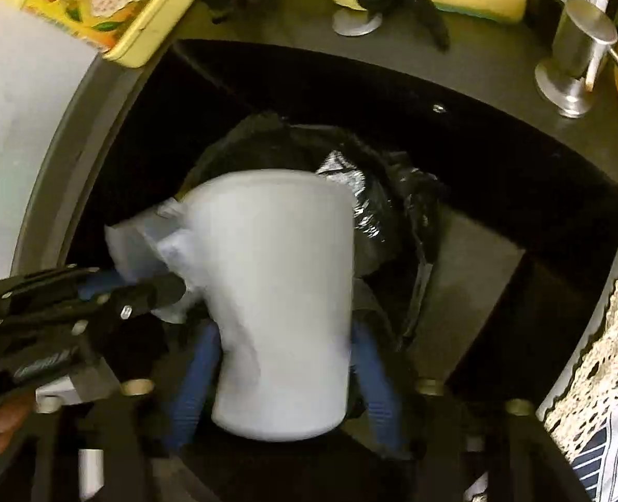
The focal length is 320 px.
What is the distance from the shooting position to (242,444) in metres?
0.23

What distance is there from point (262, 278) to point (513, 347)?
279 millimetres

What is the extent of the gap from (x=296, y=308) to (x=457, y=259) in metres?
0.26

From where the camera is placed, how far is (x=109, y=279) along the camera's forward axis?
16.2 centimetres

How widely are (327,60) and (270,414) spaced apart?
0.21 meters

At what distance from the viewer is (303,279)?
9.6 centimetres

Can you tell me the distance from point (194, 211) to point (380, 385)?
7.7 centimetres

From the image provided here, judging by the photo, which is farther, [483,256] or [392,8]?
[483,256]

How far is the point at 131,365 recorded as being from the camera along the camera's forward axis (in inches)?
9.60

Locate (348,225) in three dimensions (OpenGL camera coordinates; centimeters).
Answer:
(1.4, 0.9, -11.2)

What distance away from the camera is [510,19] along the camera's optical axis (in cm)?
12.7

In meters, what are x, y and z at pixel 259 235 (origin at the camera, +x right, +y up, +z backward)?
(-0.014, 0.004, -0.091)

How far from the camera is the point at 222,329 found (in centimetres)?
10.3

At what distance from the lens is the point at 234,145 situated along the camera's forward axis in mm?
274

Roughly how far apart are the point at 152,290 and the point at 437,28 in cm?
22.2

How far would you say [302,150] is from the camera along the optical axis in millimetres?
267

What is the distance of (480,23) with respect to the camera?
140 mm

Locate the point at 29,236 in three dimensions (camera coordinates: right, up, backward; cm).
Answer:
(-35.4, 1.8, -29.0)

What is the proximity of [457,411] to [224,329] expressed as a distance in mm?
76

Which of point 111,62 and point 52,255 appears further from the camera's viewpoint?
point 52,255

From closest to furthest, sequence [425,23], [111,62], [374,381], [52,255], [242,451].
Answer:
[374,381], [425,23], [242,451], [111,62], [52,255]

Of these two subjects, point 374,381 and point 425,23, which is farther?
point 425,23

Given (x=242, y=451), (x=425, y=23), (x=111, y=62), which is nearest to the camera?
(x=425, y=23)
